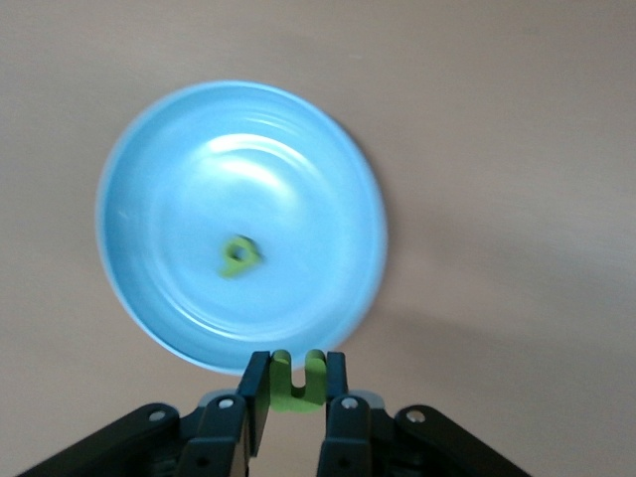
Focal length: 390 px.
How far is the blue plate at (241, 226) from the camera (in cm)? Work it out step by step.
Actual size ≈ 20.1 cm
Opposite edges: (99, 246), (382, 205)
Size in the image = √((382 - 99)² + (246 - 205)²) = 286 px
Depth = focal length · actual size / size in the image = 390 · 20.1 / 286 = 27.4 cm
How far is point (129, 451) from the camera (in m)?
0.10
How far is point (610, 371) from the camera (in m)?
0.26
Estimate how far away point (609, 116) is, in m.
0.24
